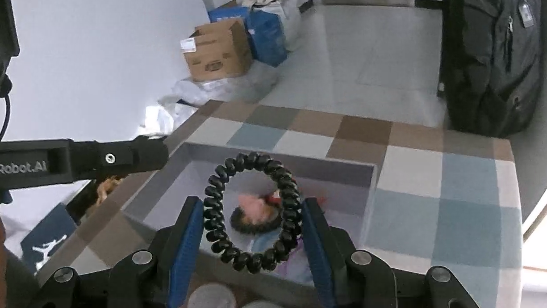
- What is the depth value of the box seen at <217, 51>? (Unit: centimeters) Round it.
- 115 cm.
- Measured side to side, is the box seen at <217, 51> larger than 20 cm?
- yes
